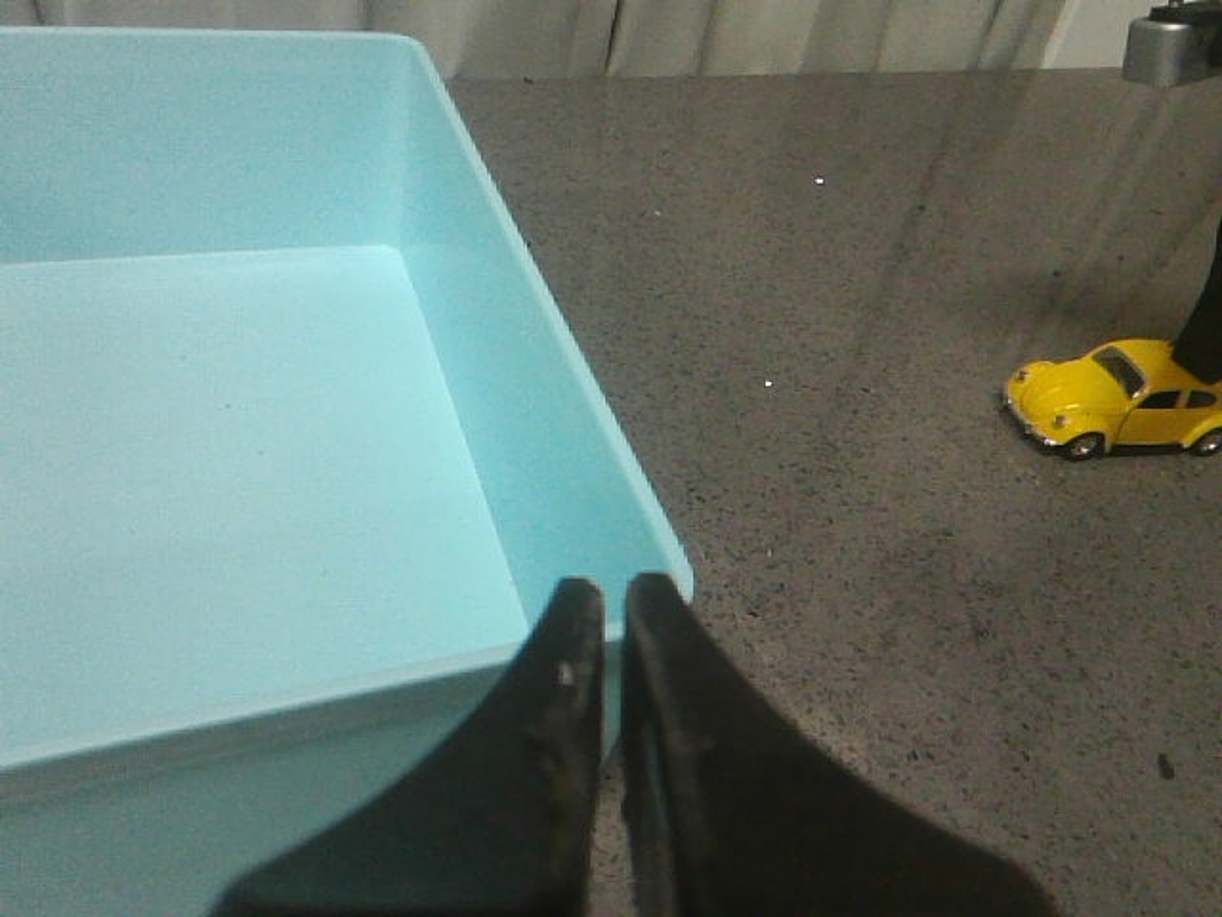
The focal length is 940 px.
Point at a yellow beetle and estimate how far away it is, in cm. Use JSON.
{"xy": [1117, 396], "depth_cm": 41.1}
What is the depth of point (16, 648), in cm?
27.9
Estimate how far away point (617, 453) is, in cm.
23.3
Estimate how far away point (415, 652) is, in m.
0.297
